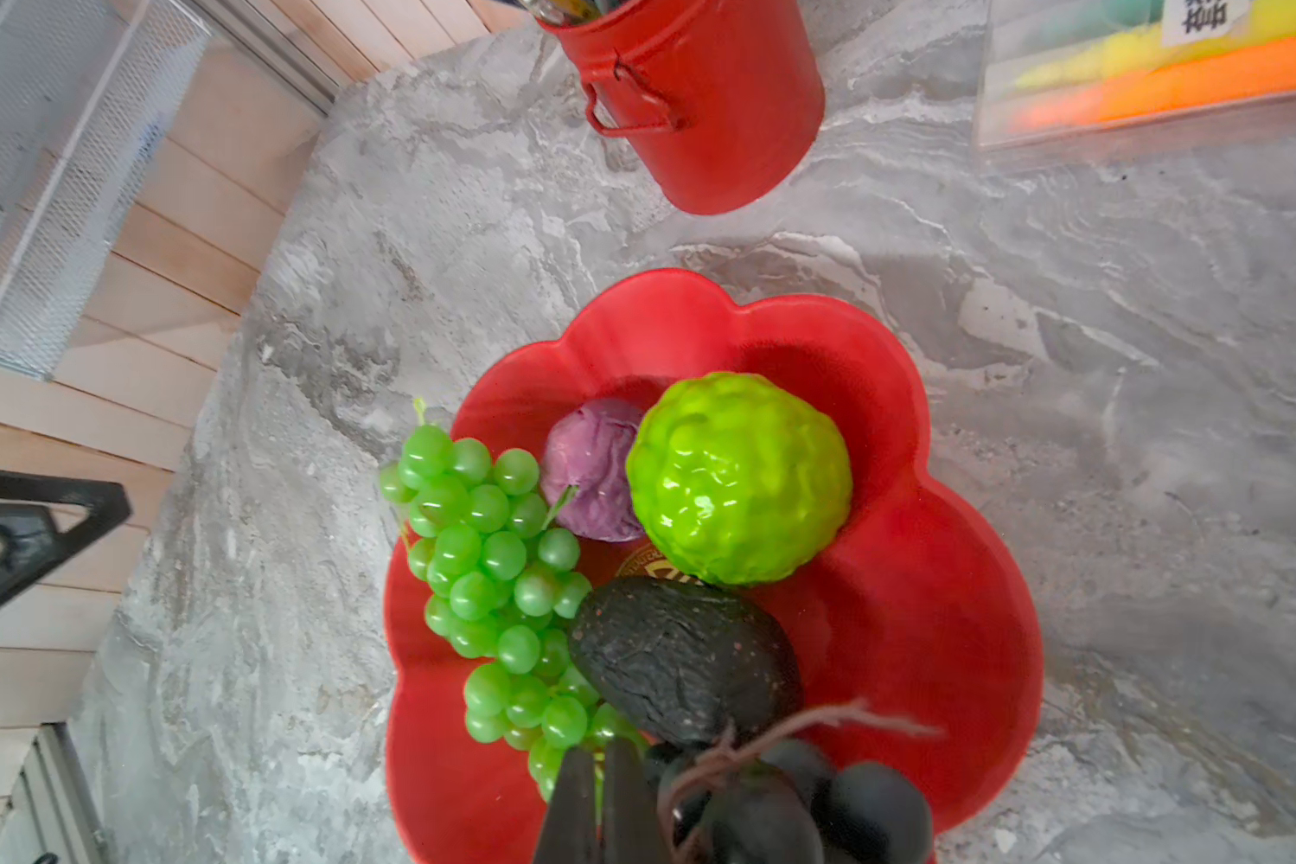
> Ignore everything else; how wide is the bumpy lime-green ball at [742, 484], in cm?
7.3 centimetres.
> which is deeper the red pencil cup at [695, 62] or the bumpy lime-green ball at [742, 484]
The red pencil cup.
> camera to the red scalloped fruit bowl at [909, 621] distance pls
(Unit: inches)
7.1 inches.
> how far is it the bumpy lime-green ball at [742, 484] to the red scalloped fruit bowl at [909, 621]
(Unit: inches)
2.6 inches.
